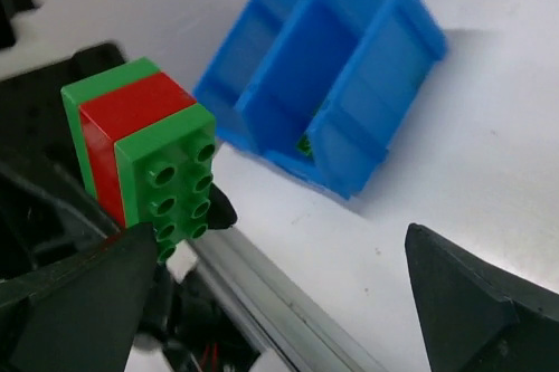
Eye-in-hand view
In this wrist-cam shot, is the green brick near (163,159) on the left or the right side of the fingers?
That's left.

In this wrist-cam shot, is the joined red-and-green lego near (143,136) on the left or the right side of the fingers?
That's left.

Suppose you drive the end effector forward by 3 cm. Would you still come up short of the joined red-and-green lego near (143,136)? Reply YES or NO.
NO

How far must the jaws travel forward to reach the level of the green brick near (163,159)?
Close to 0.9 cm.

